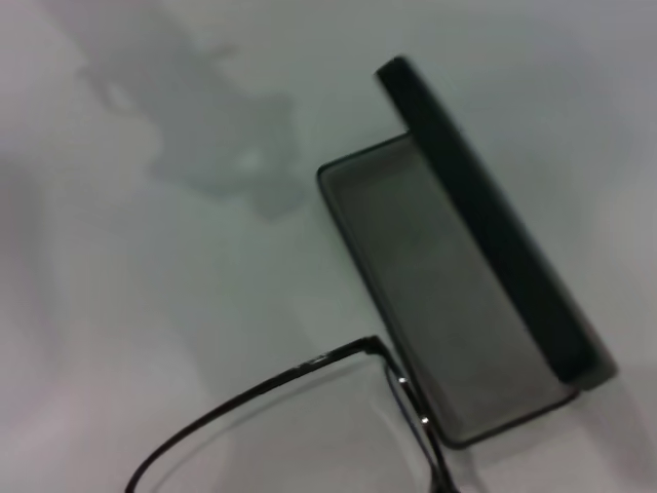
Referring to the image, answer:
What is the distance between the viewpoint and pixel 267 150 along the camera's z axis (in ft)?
1.173

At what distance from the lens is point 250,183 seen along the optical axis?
34.9 cm

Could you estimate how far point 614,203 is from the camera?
1.096 feet

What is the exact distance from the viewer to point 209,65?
0.387m

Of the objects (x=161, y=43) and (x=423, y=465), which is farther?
(x=161, y=43)

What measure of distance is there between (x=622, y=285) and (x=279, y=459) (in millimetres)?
190

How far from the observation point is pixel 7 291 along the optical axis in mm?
332

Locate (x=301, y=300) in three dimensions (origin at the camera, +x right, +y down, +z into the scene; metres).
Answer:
(-0.018, 0.027, 0.319)

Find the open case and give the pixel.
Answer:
(457,287)

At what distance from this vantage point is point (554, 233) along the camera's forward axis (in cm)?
32.9

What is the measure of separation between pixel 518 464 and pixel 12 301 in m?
0.266

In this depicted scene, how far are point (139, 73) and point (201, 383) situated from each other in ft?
0.659

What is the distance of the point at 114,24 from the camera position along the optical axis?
1.335 ft

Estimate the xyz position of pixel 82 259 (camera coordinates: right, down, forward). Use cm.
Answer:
(-13.6, 0.6, 33.6)

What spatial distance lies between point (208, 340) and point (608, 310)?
0.655 feet

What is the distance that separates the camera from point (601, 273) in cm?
31.9
